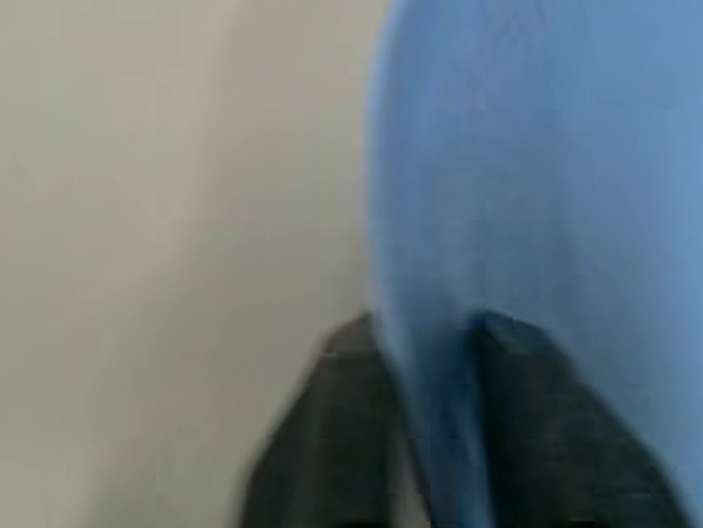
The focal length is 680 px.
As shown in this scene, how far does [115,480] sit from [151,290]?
0.102 feet

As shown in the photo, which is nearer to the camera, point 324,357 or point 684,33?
point 324,357

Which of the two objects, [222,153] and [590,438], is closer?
[590,438]

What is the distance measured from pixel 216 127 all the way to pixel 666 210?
3.21 inches

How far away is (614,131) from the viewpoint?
12.3 cm

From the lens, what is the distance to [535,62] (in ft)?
0.404

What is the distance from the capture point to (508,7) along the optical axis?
124 millimetres

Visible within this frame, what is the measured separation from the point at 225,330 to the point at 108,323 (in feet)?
0.064

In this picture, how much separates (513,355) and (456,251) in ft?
0.099

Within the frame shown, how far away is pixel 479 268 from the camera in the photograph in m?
0.107

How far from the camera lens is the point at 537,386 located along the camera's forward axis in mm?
75

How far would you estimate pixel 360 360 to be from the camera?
3.10 inches

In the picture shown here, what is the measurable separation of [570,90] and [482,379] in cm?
6.7

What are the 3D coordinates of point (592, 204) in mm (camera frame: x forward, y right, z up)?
(115, 41, 10)

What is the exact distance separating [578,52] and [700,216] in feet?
0.124

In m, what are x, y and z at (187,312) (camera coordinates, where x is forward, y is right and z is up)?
(0.112, -0.027, -0.008)

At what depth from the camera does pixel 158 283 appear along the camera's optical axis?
114 mm

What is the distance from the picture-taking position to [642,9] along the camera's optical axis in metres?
0.133

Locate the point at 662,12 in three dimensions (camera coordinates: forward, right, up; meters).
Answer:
(0.134, 0.062, 0.050)

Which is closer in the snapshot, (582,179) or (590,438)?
(590,438)

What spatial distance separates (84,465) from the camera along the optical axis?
4.01 inches
